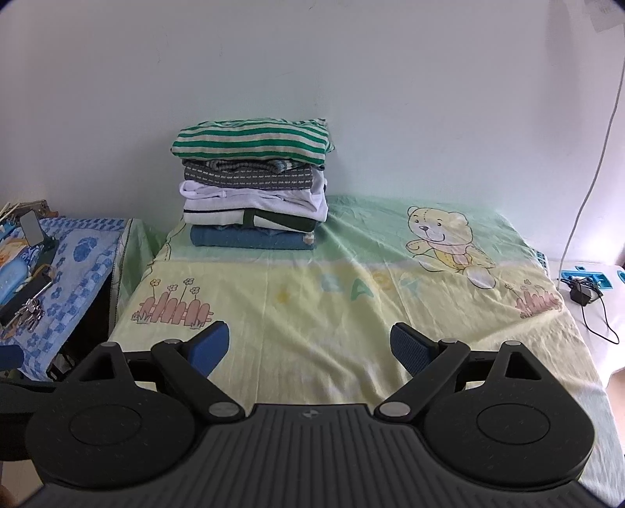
### Okay, the bedsheet located at (332,332) versus point (426,241): which one's closer to the camera?
The bedsheet located at (332,332)

### Tell me if point (533,237) is farther away than the wall located at (352,78). Return a boolean.
True

### If you measured straight from the bedsheet located at (332,332) to the wall located at (352,78) with a ruler, what would you get? (Unit: centimeters) Round it.
About 46 centimeters

